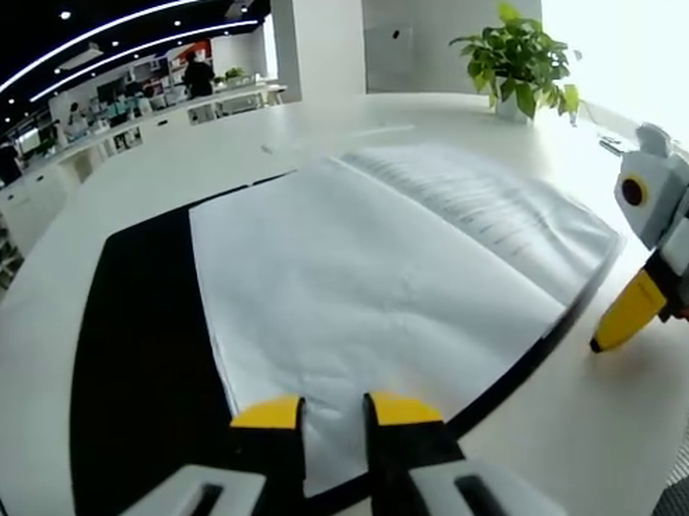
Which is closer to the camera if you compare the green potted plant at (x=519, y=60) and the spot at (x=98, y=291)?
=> spot at (x=98, y=291)
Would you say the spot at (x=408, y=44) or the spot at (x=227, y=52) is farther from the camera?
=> spot at (x=227, y=52)
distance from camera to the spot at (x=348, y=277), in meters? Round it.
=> 0.18
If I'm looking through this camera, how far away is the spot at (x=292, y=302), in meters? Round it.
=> 0.17
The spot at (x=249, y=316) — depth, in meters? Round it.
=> 0.16
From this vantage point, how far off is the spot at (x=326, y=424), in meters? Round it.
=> 0.11
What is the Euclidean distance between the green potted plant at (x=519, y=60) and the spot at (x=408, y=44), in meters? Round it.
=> 2.71
